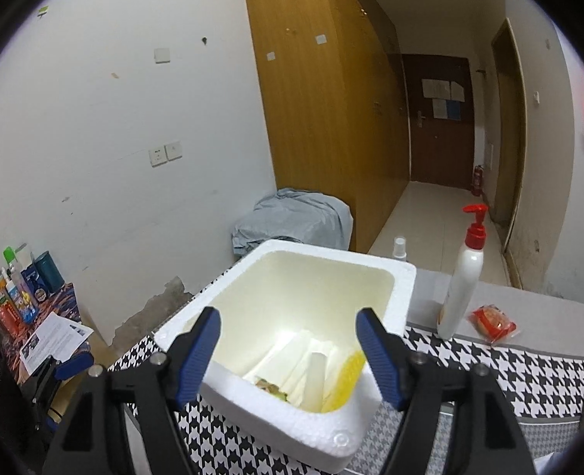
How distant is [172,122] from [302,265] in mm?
1094

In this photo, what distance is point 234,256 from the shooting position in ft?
4.82

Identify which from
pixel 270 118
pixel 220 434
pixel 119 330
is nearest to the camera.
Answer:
pixel 220 434

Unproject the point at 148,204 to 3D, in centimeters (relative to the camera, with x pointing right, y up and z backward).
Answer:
(-66.6, 16.0, -94.7)

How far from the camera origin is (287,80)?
1230mm

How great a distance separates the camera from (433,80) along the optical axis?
2.41 metres

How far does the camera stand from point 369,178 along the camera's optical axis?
1.60 m

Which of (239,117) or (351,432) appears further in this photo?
(239,117)

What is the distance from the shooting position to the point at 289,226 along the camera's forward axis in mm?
1244

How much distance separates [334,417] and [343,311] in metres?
0.16

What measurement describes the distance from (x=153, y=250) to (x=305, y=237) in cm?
75.8

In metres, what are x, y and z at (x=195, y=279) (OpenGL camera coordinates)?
(-0.545, -0.231, -1.241)

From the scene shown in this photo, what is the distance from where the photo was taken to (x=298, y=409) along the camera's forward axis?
10.3cm

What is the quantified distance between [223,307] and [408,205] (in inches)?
110.14

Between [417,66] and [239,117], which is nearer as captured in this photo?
[239,117]

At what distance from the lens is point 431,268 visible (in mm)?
1541

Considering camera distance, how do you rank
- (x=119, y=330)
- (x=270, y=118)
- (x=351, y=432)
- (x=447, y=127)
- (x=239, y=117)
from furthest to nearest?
(x=447, y=127), (x=270, y=118), (x=239, y=117), (x=119, y=330), (x=351, y=432)

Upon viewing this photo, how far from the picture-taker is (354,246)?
157.8 centimetres

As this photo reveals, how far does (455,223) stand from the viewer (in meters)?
2.06

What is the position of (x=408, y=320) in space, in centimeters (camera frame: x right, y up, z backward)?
(18.7, -13.0, -32.9)

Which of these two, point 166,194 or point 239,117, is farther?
point 239,117

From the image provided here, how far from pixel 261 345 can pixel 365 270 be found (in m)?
0.16

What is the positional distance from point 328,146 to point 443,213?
5.887ft
